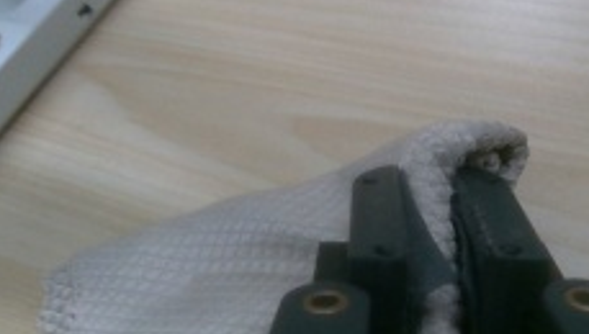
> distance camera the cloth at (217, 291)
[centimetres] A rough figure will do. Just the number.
10
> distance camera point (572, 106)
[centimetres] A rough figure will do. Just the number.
15
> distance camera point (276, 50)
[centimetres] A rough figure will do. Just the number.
19
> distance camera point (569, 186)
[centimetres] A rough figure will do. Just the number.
14
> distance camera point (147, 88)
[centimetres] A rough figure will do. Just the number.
20
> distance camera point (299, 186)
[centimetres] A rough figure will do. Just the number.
13
